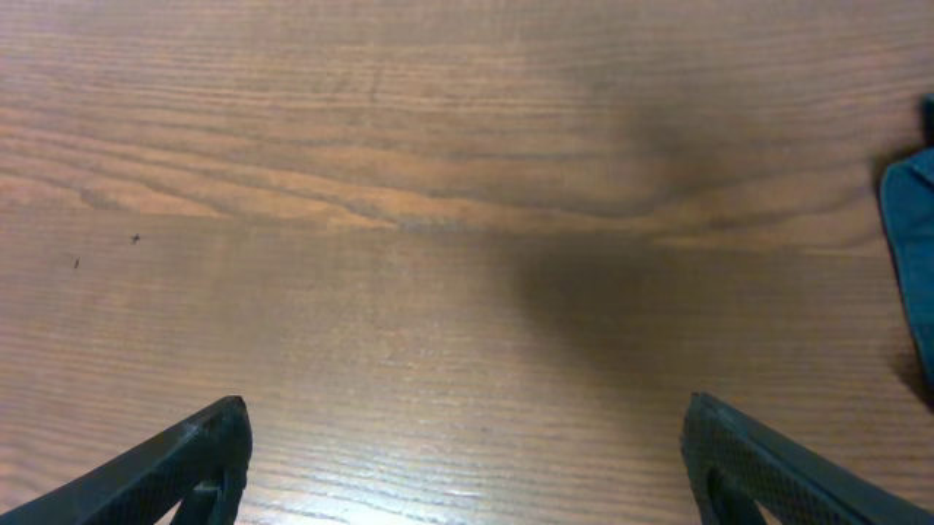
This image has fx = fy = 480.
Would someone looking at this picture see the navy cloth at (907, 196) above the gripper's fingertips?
Yes.
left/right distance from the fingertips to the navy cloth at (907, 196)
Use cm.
22.3 cm to the right, roughly.
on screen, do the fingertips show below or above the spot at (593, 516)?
The fingertips appear above the spot at (593, 516) in the image.
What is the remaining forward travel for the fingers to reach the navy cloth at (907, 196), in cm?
15.9 cm or so.
